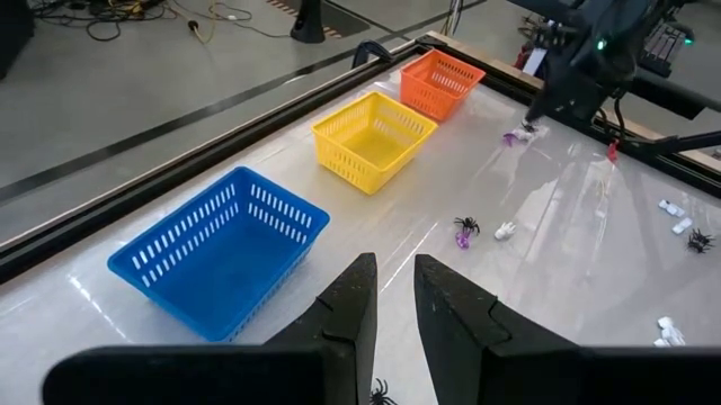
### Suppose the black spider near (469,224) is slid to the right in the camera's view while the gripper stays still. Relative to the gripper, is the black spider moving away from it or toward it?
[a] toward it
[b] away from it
b

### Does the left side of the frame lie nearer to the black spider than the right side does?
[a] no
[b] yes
a

